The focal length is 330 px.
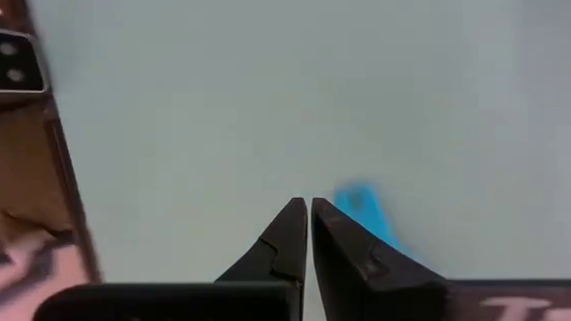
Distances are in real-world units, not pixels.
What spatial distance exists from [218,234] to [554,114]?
0.789 ft

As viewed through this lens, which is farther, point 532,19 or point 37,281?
point 37,281

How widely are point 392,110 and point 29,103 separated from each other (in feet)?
0.93

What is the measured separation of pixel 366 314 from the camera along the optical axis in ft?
0.19

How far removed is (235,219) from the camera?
0.824 feet

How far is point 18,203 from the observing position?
11.18 inches

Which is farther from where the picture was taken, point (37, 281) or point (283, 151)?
point (37, 281)

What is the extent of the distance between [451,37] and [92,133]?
273 millimetres

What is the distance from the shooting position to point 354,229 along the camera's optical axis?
8.1cm

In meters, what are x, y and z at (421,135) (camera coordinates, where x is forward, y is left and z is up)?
(0.219, -0.091, 0.016)

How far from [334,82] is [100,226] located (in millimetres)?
224

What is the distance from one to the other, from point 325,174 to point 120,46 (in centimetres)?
18.3

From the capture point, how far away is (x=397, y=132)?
221 mm

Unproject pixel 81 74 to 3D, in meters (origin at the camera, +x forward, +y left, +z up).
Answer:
(0.259, 0.163, 0.069)

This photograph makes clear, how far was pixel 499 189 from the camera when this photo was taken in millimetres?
214

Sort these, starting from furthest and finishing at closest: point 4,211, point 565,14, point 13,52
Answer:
point 4,211 → point 13,52 → point 565,14

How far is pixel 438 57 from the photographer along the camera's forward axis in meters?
0.21

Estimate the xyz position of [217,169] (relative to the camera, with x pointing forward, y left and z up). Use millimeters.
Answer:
(248, 51, -6)

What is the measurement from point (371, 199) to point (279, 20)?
5.47 inches

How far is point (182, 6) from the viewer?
23.7 centimetres

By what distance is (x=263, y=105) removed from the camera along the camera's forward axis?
0.23m

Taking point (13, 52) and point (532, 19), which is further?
point (13, 52)

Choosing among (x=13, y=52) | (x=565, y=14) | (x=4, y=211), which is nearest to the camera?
(x=565, y=14)
